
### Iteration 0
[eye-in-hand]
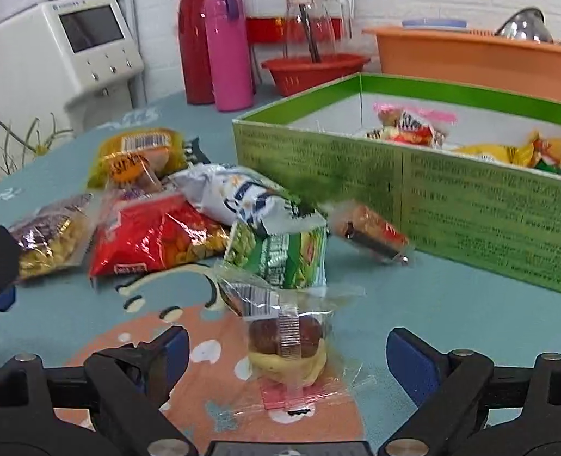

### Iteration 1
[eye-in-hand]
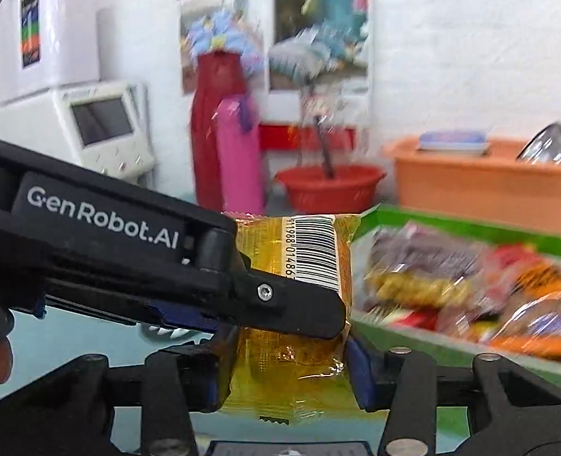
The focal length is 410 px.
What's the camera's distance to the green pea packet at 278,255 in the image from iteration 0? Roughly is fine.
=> 204 mm.
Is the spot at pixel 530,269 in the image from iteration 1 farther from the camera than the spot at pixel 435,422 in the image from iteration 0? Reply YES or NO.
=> YES.
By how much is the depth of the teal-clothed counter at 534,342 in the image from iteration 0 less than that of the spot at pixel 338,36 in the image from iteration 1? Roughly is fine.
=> 483 mm.
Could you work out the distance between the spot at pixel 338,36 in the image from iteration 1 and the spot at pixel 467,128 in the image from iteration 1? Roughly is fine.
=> 278 mm.
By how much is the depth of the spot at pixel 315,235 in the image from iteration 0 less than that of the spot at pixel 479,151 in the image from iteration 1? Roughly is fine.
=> 280 mm.
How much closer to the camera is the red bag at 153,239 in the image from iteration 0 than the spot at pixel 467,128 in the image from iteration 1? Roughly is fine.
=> 386 mm.
